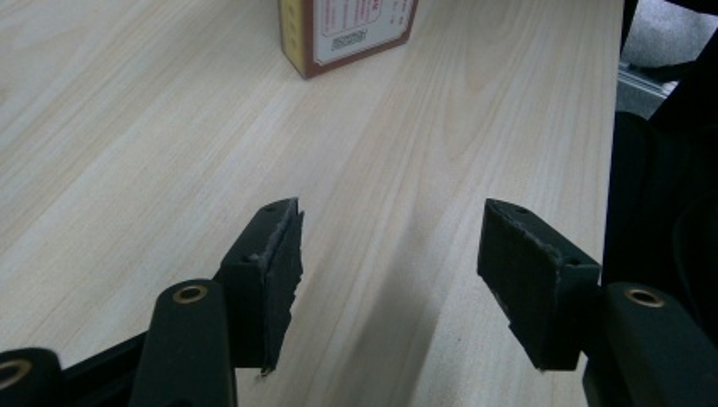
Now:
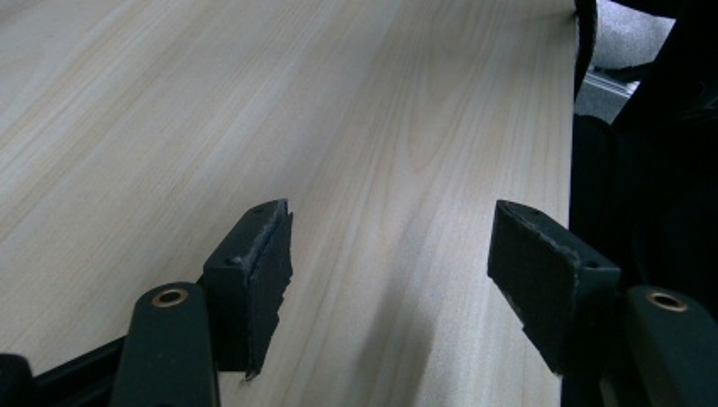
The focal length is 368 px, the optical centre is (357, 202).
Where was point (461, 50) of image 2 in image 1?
[500, 38]
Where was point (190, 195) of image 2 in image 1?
[226, 173]
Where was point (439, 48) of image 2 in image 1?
[478, 35]
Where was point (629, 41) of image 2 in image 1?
[668, 39]
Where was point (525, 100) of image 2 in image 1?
[566, 93]
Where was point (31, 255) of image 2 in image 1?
[74, 222]
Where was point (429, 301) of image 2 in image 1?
[460, 290]
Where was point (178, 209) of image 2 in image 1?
[214, 185]
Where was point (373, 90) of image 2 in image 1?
[409, 76]
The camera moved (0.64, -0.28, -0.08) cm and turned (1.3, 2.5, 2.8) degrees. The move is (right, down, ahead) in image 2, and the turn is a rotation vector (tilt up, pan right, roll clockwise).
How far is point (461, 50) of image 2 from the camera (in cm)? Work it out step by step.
In image 1: (500, 38)
Lens distortion: small
Corrected for the turn = (500, 38) rotated by (-1.3, -2.5, -2.8) degrees = (473, 44)
Shift in x = 473 − 461 = 12 px
Pixels from centre = 473 − 357 = 116 px
Depth = (focal length × move right − pixels from centre × move ahead) ÷ shift = (368 × 0.64 − 116 × (-0.08)) ÷ 12 = (235.52 − (-9.28)) ÷ 12 = 244.8 ÷ 12 = 20.4 cm
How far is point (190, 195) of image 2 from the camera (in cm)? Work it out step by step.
In image 1: (226, 173)
Lens distortion: small
Corrected for the turn = (226, 173) rotated by (-1.3, -2.5, -2.8) degrees = (207, 188)
Shift in x = 207 − 190 = 17 px
Pixels from centre = 207 − 357 = -150 px
Depth = (focal length × move right − pixels from centre × move ahead) ÷ shift = (368 × 0.64 − (-150) × (-0.08)) ÷ 17 = (235.52 − 12) ÷ 17 = 223.52 ÷ 17 = 13.1 cm
